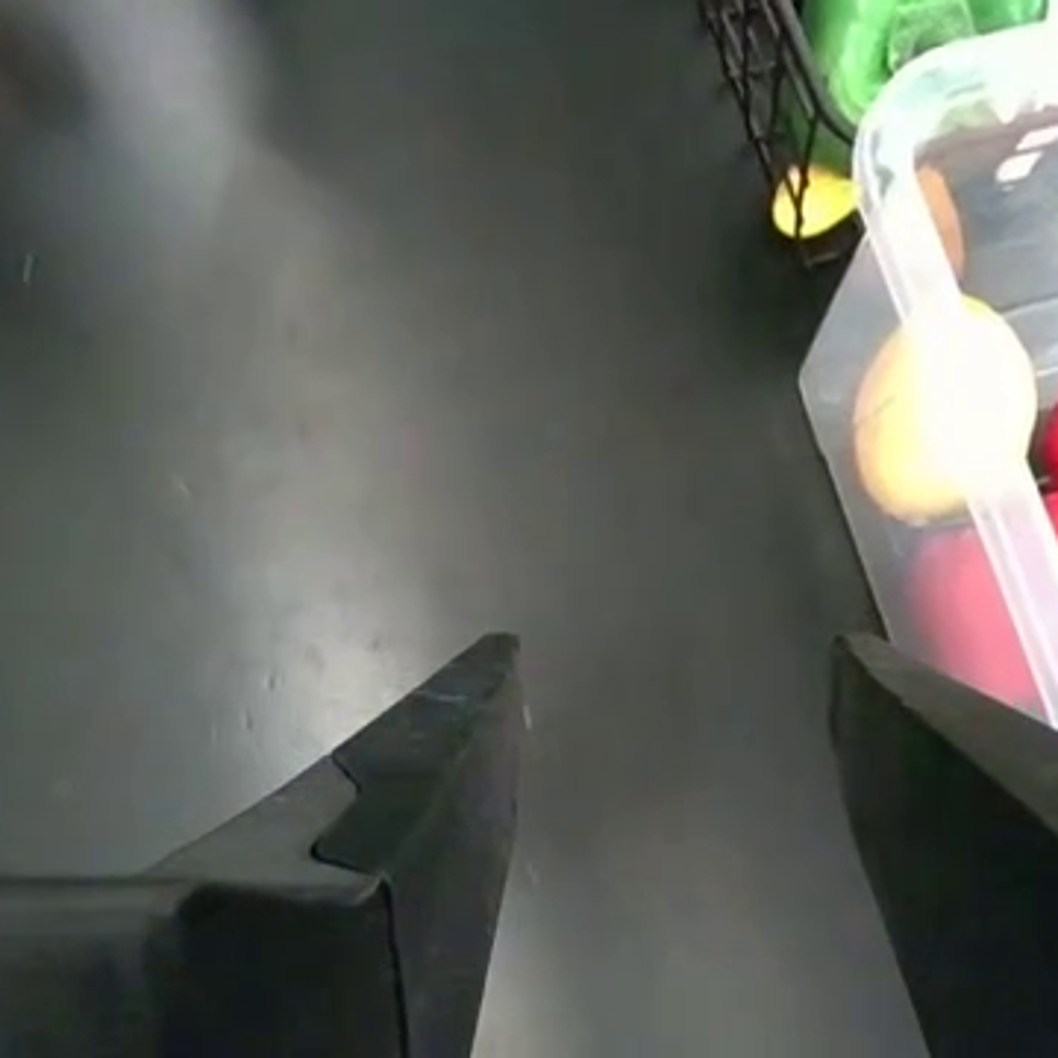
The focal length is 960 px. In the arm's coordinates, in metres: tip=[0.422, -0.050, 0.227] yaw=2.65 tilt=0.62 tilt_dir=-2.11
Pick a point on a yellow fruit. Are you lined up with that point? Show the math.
Yellow fruit: pixel (941, 398)
Spot straight below the gripper: (622, 745)
Offset right in the picture ≈ 0.064 m
Offset up in the picture ≈ 0.071 m
Picture right, in the arm's axes = (cos(yaw), sin(yaw)) = (cos(2.65), sin(2.65)) = (-0.882, 0.472)
Picture up, in the arm's axes = (-sin(yaw), cos(yaw)) = (-0.472, -0.882)
Move = offset right · picture right + offset up · picture up = 0.064 · (-0.882, 0.472) + 0.071 · (-0.472, -0.882) = (-0.090, -0.032) m
Goal = tip + move = (0.422, -0.050) + (-0.090, -0.032) = (0.332, -0.082) m
Distance to move = √((-0.090)² + (-0.032)²) = 0.096 m
Lined up (within 0.02 m)? 0.096 ≥ 0.02, so no
